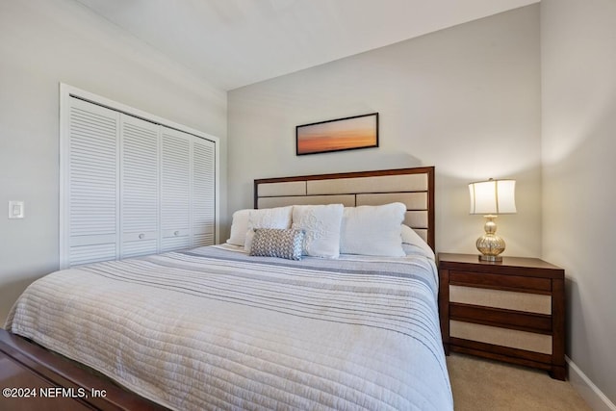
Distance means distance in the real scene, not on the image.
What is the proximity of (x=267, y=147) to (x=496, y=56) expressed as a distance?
7.70ft

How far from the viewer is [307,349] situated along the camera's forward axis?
66 centimetres

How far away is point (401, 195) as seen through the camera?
2350 millimetres

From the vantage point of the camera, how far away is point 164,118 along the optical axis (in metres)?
2.59

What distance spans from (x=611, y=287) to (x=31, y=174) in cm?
343

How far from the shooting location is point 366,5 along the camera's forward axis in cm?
199

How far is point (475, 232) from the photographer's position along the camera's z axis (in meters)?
2.17

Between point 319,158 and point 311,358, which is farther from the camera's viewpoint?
point 319,158

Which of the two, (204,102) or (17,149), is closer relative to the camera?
(17,149)

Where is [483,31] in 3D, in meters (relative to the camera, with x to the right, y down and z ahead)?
(1.48, -1.46, 2.17)

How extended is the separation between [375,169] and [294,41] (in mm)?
1434

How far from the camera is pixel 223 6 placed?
1998 millimetres

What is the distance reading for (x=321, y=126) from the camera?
9.14ft

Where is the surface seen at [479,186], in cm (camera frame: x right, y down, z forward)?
(128, -14, 192)

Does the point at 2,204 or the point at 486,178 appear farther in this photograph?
the point at 486,178

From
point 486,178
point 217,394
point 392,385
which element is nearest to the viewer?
point 392,385

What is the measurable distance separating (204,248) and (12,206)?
1.23 metres

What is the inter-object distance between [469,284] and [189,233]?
269 cm

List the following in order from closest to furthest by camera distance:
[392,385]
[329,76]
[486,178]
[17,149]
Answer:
[392,385]
[17,149]
[486,178]
[329,76]

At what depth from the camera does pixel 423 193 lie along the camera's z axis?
89.7 inches

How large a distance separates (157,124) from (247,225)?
1.35 m

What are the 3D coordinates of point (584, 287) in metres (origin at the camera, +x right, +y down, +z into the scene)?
(1.59, 0.47, 1.48)

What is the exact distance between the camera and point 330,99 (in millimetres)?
2766
